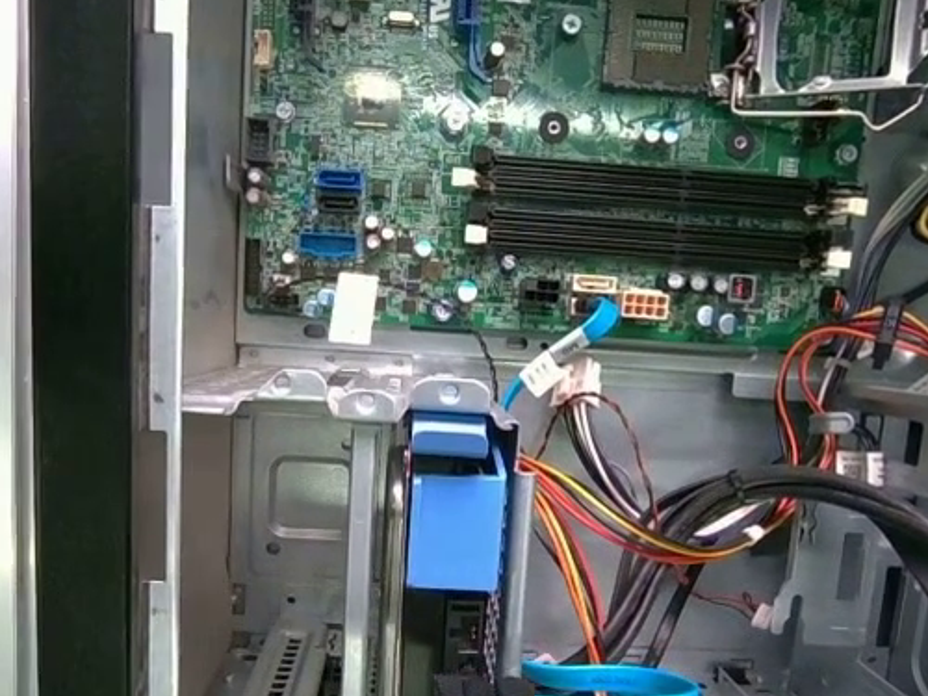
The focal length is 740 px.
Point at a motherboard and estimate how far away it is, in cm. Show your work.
Position in the image: (515, 145)
Edges: (246, 132), (858, 166)
Span in the image = √((858 - 246)² + (166 - 132)²) = 613 px
Real span ≈ 24.5 cm
Depth = focal length · real span / span in the image = 740 · 24.5 / 613 = 29.6 cm
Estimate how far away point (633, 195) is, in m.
0.29
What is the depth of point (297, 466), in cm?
32.2
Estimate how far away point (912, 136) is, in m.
0.31
